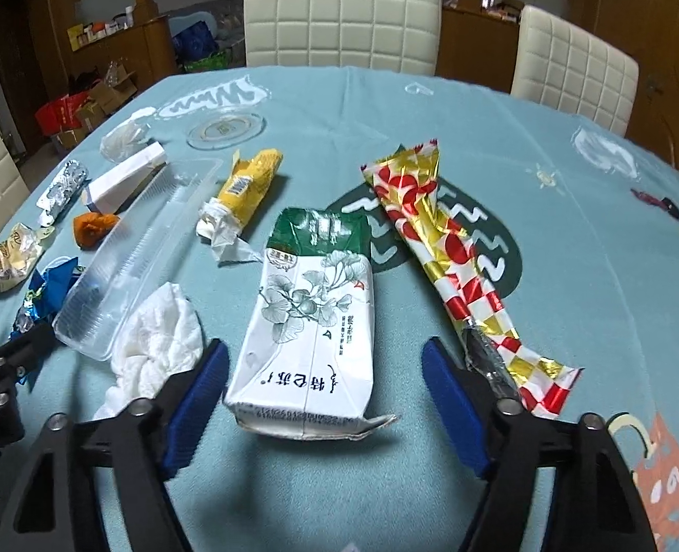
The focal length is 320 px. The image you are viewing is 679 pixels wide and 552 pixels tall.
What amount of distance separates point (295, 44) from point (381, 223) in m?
0.526

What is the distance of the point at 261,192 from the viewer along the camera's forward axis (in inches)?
8.13

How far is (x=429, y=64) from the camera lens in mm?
503

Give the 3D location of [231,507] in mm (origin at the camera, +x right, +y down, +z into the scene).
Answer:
(-45, 101, 105)

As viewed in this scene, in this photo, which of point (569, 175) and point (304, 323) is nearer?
point (304, 323)

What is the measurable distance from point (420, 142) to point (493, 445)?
0.938 feet

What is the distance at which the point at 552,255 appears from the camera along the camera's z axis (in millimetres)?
202

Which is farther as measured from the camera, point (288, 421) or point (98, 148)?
point (98, 148)

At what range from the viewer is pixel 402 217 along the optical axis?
0.187 metres

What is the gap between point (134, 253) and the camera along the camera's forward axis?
0.189m

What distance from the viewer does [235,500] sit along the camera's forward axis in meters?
0.107

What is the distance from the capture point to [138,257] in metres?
0.187

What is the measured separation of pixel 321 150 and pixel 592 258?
258 mm

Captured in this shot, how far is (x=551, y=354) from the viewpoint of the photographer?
0.503 feet

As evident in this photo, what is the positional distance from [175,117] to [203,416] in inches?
15.13

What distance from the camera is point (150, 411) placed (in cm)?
6.7

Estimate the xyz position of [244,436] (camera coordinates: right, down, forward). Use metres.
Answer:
(-0.042, 0.073, 0.127)

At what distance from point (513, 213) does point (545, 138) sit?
0.222 m

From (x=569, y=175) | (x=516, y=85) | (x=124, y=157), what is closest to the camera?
(x=124, y=157)

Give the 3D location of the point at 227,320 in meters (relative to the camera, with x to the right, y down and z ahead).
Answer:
(-0.060, 0.024, 0.163)

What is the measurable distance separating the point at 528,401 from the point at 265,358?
115 millimetres

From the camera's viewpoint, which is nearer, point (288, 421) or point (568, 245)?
point (288, 421)

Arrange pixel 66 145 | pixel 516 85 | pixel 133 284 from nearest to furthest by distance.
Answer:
pixel 133 284, pixel 516 85, pixel 66 145
